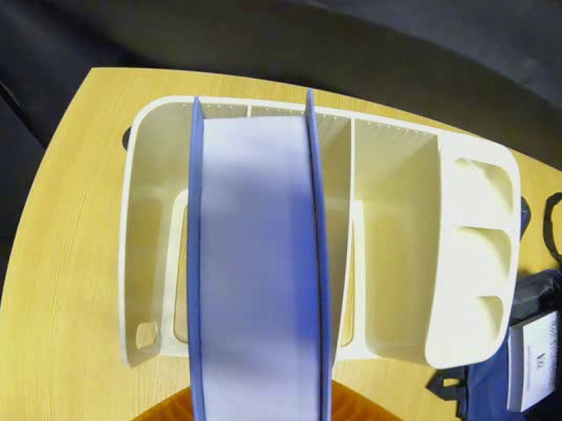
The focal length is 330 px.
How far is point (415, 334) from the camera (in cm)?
23.5
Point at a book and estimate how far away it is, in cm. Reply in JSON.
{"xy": [258, 320], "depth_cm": 9.5}
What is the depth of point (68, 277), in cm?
30.2
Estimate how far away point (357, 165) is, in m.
0.28
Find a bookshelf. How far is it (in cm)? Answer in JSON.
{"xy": [395, 237], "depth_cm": 29.1}
